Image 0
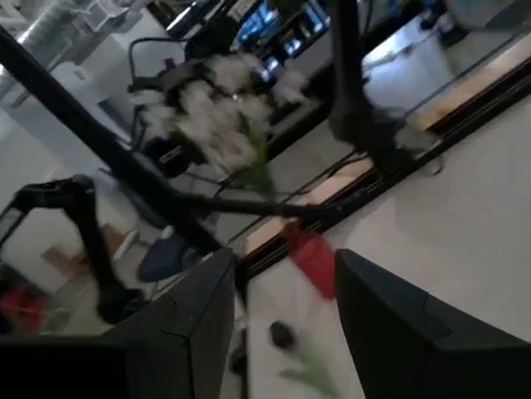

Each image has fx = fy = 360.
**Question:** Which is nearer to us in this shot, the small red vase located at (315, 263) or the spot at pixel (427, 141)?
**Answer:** small red vase located at (315, 263)

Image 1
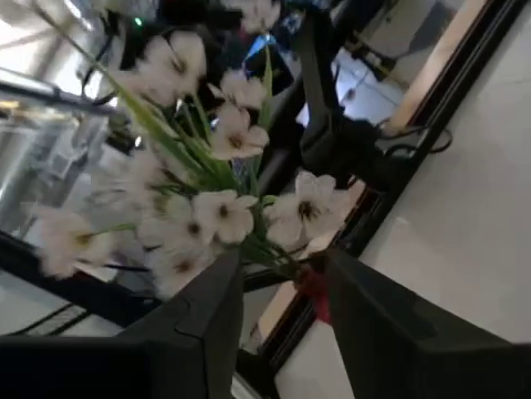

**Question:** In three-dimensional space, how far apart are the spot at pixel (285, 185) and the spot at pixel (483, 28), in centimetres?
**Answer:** 59.2

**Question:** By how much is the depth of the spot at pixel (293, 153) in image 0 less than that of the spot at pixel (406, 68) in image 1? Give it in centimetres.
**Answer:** 173.5

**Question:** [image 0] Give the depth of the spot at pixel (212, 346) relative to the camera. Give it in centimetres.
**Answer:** 7.4

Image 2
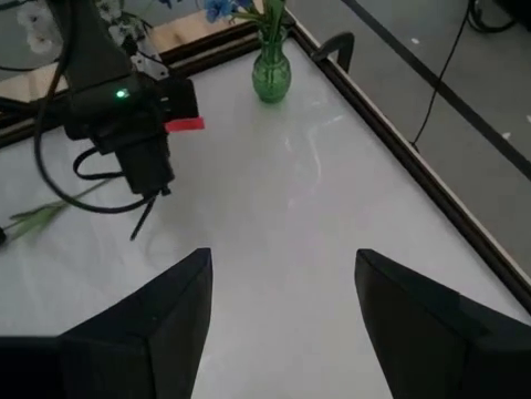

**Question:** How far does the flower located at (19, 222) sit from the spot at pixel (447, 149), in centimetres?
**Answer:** 166.3

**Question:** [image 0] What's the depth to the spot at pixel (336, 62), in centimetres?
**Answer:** 58.4

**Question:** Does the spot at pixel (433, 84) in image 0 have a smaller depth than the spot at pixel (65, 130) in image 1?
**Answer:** Yes.

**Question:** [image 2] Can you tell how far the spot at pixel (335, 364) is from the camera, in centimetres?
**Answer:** 47.7

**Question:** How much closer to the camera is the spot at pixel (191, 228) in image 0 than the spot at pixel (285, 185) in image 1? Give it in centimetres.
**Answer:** 36.7

